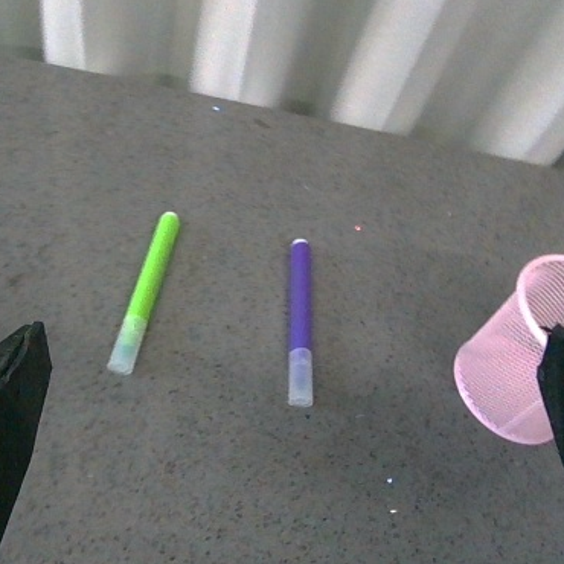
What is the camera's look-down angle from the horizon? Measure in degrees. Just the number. 50
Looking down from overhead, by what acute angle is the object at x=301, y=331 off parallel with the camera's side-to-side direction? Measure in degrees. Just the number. 89
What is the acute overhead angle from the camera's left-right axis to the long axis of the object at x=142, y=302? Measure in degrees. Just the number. 83
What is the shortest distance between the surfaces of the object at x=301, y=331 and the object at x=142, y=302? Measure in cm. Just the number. 9
